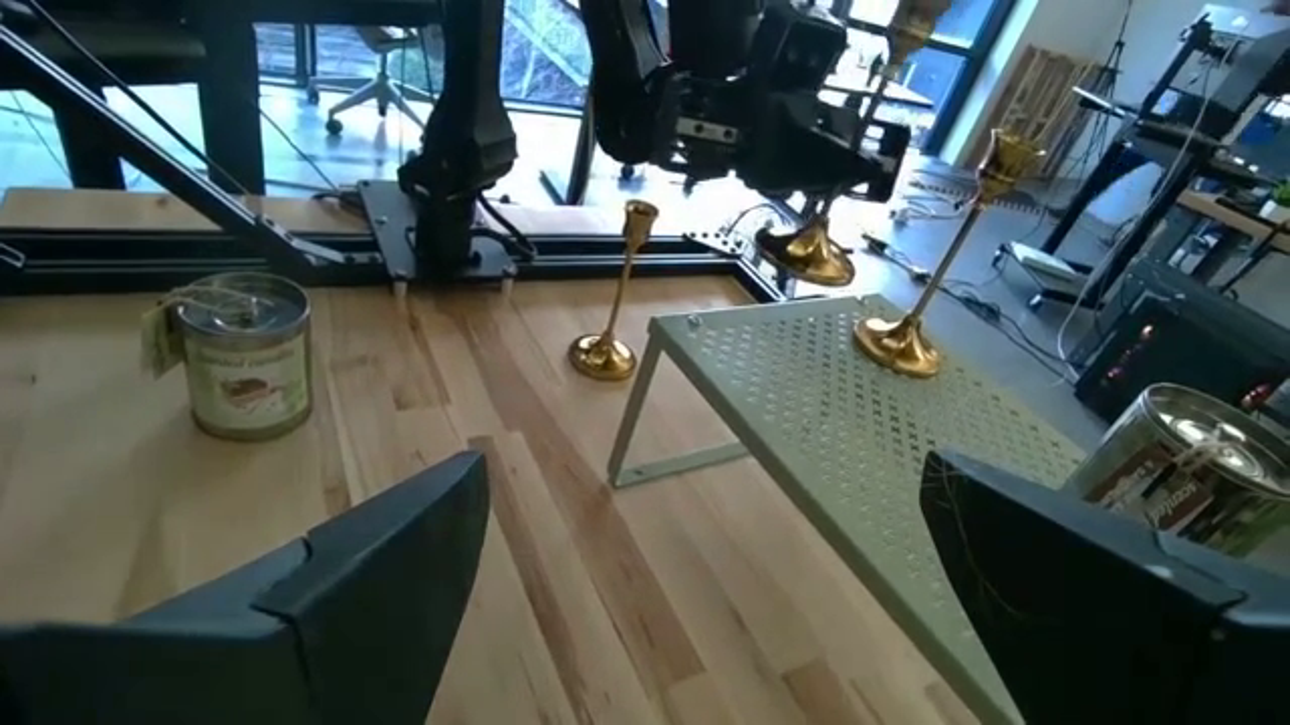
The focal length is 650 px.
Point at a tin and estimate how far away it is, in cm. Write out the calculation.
Position in the image: (244, 357)
Edges: (228, 272), (228, 438)
Span in pixels = 438 - 272 = 166 px
Physical span ≈ 11.2 cm
Depth = focal length × physical span / span in pixels = 650 × 11.2 / 166 = 43.9 cm
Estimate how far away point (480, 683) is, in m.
0.358
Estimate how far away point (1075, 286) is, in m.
3.448
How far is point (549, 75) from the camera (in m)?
3.493
